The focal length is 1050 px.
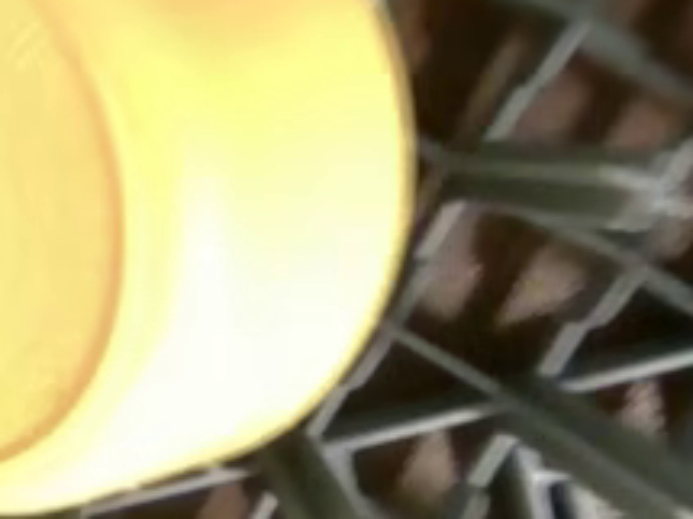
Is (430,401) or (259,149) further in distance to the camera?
(430,401)

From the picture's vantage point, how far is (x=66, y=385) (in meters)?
0.139

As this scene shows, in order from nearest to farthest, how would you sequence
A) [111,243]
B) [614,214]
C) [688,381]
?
[111,243], [614,214], [688,381]

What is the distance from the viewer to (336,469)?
24.6 cm

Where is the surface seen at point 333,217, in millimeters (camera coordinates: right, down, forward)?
(-3, -6, 157)

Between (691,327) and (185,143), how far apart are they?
0.163m

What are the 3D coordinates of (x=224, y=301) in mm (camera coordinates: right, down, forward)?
(-17, 6, 143)

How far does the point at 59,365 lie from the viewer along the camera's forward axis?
0.138m

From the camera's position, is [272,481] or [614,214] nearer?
[614,214]

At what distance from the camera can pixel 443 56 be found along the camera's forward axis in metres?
0.246

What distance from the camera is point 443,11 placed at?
24.5cm

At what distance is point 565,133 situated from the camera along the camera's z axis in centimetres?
25.3

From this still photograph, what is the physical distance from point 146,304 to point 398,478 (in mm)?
133

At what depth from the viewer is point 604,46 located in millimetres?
253

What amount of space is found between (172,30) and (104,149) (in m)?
0.018

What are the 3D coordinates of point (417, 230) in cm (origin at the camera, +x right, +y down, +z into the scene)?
(1.4, -0.7, 24.9)

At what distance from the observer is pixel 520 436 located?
0.825 ft

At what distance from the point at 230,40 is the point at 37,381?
0.054 metres

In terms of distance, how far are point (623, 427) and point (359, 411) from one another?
54 mm

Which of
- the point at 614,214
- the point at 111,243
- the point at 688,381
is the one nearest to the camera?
the point at 111,243

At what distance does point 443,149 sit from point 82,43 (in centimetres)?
13.0

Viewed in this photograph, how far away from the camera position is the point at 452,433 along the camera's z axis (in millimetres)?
254

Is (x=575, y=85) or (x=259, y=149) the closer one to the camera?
(x=259, y=149)
